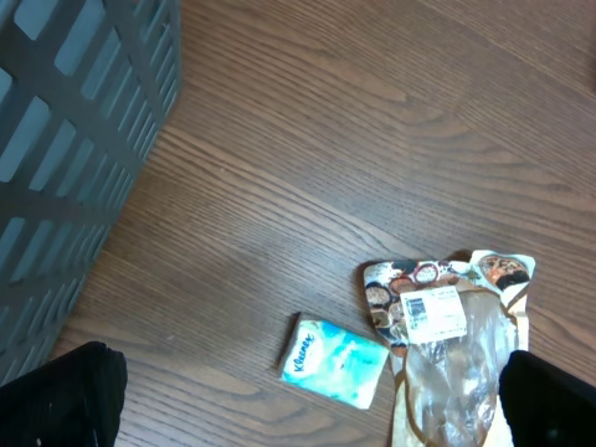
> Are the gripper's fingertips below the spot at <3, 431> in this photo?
no
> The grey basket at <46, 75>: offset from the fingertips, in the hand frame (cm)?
left by 8.1, then up by 5.9, then forward by 6.2
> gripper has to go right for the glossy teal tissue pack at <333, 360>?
yes
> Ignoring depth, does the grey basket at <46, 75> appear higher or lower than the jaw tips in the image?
higher
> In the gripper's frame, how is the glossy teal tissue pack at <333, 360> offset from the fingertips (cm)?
right by 2.0, then down by 15.8, then forward by 16.1
